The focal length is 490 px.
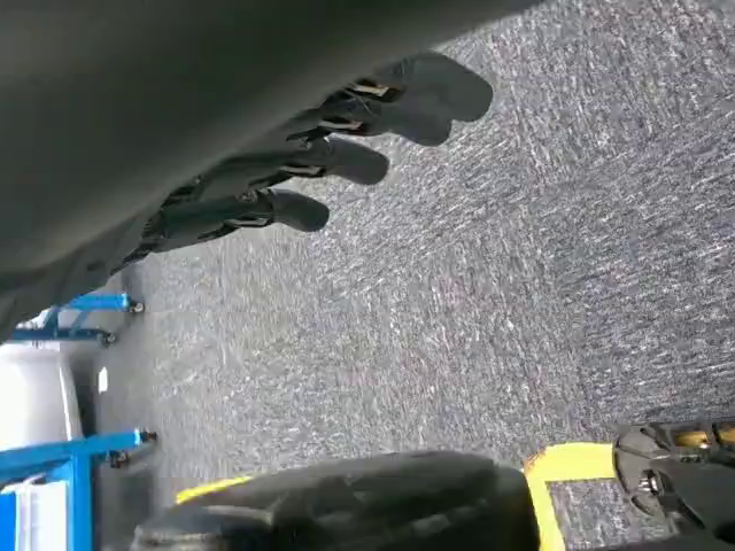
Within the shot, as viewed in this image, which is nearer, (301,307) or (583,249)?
(583,249)

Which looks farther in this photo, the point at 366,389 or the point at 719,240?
the point at 366,389

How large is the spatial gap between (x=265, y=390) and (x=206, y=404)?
23.8cm

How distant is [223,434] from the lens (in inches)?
37.86

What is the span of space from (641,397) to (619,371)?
0.090ft

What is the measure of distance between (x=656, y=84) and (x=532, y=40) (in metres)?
0.128

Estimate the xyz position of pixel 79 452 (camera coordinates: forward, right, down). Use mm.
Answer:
(1258, -734, 453)

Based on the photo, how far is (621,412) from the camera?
0.426 meters

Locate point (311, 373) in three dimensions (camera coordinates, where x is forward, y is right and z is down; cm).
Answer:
(74.2, -8.4, 14.8)

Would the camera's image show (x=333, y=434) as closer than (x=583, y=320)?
No

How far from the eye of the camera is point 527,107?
47.4cm

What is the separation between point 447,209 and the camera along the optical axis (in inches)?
21.58

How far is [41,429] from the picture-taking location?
5.265 feet

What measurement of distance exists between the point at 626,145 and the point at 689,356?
0.597ft

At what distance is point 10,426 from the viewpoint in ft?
5.162

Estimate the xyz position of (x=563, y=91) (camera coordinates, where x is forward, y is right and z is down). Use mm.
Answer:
(448, 181, -170)

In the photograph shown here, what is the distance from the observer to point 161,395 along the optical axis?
3.827 feet

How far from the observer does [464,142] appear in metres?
0.528

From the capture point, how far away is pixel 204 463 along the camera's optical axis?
1031mm

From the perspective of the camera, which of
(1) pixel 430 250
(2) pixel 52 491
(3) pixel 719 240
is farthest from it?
(2) pixel 52 491

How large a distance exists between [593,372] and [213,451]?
809mm

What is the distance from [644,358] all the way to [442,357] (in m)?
0.215

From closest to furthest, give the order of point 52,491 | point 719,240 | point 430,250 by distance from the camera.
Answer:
1. point 719,240
2. point 430,250
3. point 52,491
